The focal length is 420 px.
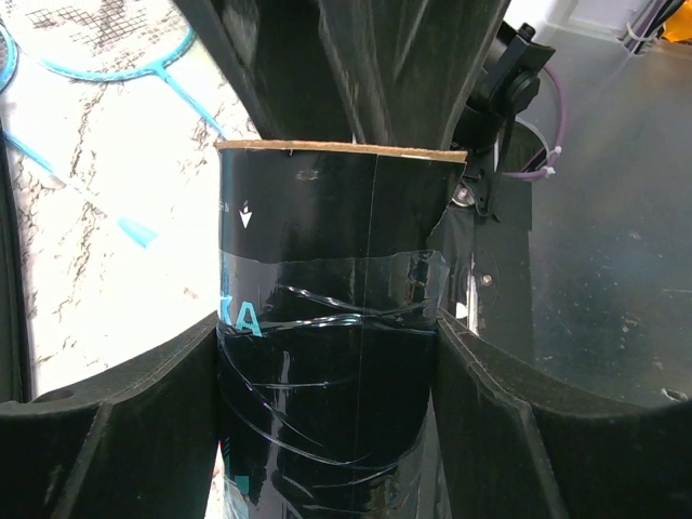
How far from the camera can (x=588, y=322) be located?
1.337 ft

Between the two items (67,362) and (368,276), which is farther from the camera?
(67,362)

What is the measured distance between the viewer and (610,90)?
22.61 inches

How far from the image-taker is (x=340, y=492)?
0.347 ft

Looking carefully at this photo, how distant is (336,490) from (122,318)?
0.31 m

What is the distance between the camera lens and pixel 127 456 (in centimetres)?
7.3

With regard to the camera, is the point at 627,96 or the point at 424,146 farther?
the point at 627,96

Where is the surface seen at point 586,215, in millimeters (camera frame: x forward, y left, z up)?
(468, -265, 54)

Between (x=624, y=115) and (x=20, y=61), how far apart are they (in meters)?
0.73

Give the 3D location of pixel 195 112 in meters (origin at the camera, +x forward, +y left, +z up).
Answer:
(0.462, 0.169, 0.166)

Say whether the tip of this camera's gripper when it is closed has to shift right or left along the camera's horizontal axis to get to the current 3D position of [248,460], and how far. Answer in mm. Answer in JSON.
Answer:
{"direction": "left", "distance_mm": 20}

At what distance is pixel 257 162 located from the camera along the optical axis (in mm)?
95

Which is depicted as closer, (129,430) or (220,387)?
(129,430)

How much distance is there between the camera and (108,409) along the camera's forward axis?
0.07 metres

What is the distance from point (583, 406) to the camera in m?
0.07

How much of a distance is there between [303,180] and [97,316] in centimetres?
33.2

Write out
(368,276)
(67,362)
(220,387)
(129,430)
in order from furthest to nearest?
(67,362) → (220,387) → (368,276) → (129,430)

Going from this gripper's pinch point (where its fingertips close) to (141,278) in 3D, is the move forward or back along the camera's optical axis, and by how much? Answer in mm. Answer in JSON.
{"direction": "forward", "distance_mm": 220}

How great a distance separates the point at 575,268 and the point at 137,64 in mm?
533

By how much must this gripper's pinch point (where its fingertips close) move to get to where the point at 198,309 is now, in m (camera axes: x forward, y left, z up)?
(0.215, 0.123, -0.020)

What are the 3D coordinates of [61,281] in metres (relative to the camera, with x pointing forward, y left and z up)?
(0.359, 0.246, -0.015)

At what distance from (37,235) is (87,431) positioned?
39.7 centimetres

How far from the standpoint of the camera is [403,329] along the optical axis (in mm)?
104

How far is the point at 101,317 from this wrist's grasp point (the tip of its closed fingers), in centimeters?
28.4

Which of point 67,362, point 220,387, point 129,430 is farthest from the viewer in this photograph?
point 67,362

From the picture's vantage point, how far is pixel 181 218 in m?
0.40

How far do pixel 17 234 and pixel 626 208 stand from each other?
0.62m
